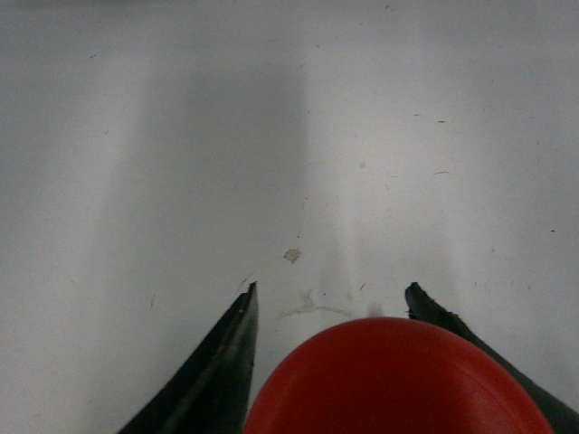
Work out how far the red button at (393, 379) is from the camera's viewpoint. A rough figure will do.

6 cm

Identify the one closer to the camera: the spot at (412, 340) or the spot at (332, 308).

The spot at (412, 340)

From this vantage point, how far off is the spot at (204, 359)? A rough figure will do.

7 cm

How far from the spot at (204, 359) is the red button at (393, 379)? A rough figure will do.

4 cm

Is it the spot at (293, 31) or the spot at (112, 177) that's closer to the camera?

The spot at (112, 177)

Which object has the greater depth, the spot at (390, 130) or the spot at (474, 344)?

The spot at (390, 130)

